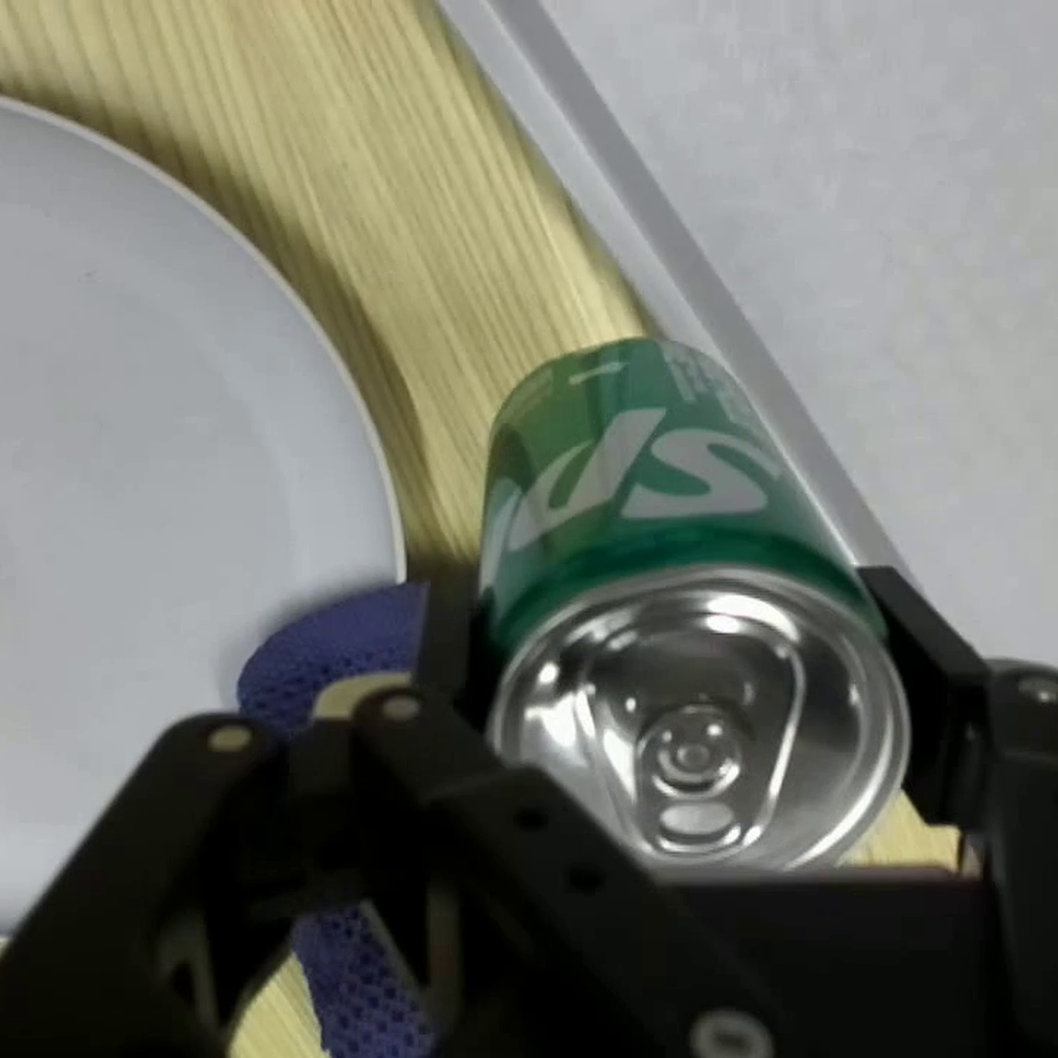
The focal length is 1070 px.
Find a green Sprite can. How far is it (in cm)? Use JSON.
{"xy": [698, 700], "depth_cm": 13.8}
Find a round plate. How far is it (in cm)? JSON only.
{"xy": [38, 357], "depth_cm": 29.8}
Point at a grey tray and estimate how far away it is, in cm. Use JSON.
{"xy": [1032, 207], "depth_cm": 28.0}
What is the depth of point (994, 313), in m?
0.291
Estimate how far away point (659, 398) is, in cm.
17.7
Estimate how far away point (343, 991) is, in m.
0.305
